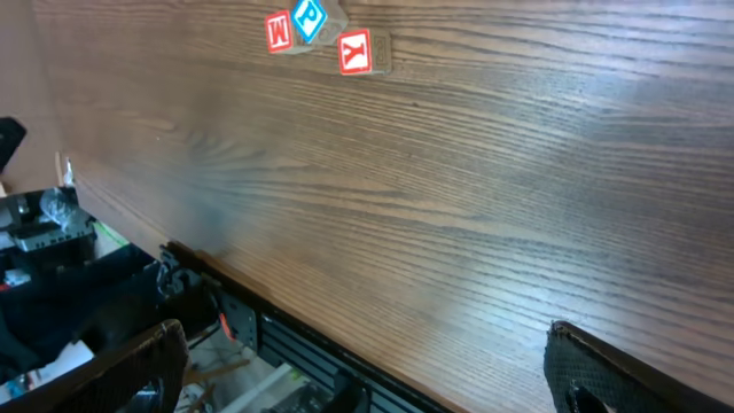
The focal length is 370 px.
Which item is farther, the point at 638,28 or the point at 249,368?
the point at 249,368

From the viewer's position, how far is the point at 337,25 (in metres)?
0.307

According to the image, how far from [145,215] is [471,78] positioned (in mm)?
620

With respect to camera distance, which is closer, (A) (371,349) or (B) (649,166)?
(B) (649,166)

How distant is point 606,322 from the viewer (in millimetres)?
256

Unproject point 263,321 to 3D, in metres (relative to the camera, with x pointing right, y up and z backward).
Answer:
(-0.131, -0.152, -0.484)

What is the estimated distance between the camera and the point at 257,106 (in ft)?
1.337

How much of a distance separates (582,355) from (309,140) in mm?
328

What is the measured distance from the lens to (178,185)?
55.9 centimetres

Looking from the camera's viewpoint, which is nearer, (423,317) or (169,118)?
(423,317)

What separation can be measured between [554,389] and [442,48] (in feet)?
0.798

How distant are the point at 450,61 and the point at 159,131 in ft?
1.504

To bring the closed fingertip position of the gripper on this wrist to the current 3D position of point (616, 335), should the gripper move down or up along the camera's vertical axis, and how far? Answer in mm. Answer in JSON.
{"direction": "down", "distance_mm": 55}

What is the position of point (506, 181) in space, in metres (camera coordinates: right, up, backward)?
(0.104, 0.017, -0.272)

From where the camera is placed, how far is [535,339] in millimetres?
290

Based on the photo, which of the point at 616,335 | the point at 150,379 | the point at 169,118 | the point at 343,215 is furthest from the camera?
the point at 169,118

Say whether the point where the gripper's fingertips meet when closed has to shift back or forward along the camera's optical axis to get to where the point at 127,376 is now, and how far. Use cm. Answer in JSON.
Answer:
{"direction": "back", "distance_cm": 2.3}

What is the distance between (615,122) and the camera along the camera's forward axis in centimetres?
22.4

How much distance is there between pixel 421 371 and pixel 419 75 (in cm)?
27.9

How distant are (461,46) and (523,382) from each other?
27.1 centimetres

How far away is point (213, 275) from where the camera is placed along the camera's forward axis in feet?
1.781

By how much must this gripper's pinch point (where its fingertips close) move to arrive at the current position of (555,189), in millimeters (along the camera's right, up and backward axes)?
(132, 45, -159)

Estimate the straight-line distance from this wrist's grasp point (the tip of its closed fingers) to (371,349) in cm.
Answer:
33.3

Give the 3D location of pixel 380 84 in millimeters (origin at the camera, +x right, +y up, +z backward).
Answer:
(14, 101, -312)

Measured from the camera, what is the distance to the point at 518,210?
10.71 inches

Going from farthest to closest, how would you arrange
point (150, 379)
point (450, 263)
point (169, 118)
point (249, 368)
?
point (249, 368) → point (169, 118) → point (450, 263) → point (150, 379)

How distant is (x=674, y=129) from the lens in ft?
0.683
